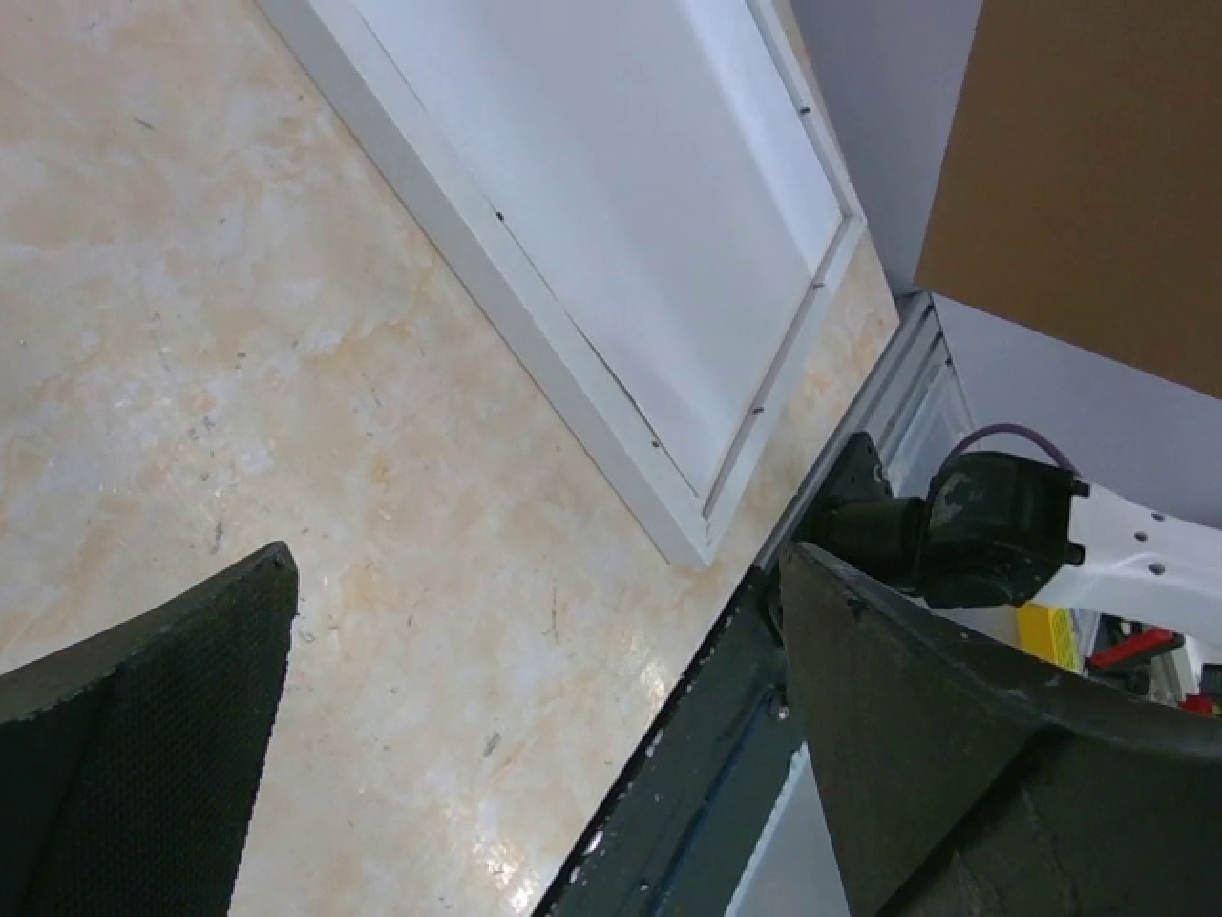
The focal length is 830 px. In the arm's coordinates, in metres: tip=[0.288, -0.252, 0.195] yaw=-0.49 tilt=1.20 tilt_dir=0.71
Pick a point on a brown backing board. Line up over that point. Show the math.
Brown backing board: at (1135, 211)
Going straight down, the gripper lands at: (180, 584)
Offset right in the image ≈ 0.369 m
Offset up in the image ≈ 0.189 m
Image right, in the arm's axes = (cos(yaw), sin(yaw)) = (cos(-0.49), sin(-0.49)) = (0.882, -0.471)
Image up, in the arm's axes = (-sin(yaw), cos(yaw)) = (0.471, 0.882)
Move = offset right · image right + offset up · image up = 0.369 · (0.882, -0.471) + 0.189 · (0.471, 0.882) = (0.414, -0.007) m
New position = tip + move = (0.288, -0.252) + (0.414, -0.007) = (0.702, -0.259) m
Distance to move = √(0.414² + (-0.007)²) = 0.414 m
Lined up before moving (within 0.02 m)? 0.414 ≥ 0.02, so no
